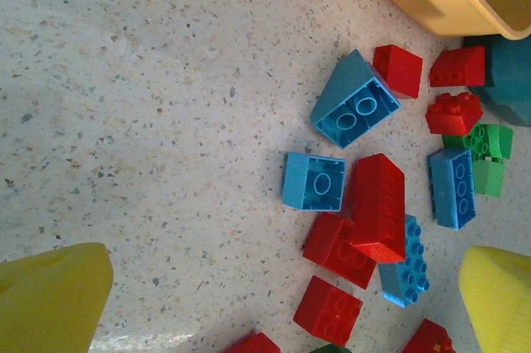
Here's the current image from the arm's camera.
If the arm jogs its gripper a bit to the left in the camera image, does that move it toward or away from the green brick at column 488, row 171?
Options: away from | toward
away from
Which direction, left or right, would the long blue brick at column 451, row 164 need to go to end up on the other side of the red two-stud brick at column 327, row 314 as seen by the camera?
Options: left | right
left
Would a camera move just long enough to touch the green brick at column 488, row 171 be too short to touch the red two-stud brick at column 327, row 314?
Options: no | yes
no
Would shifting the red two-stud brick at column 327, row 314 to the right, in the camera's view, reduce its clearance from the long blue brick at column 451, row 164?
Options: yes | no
yes
